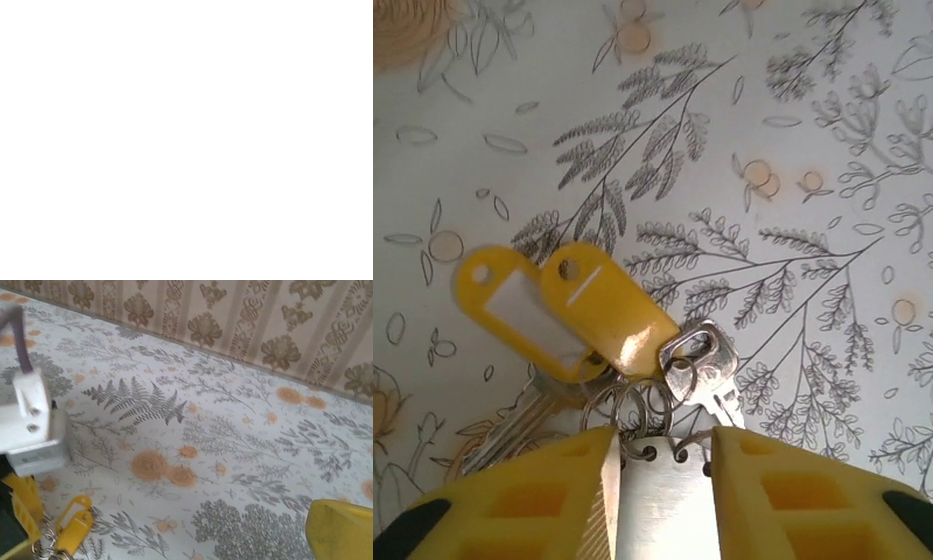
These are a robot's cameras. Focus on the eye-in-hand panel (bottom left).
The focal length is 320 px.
> Is the white housing located at (x=17, y=433) sitting left or right of the fingertips? Tell me briefly.
Going by the photo, left.
> Tool tip moves 4 centimetres along its heading. Still short of the white housing located at (x=17, y=433) afterwards?
Yes.
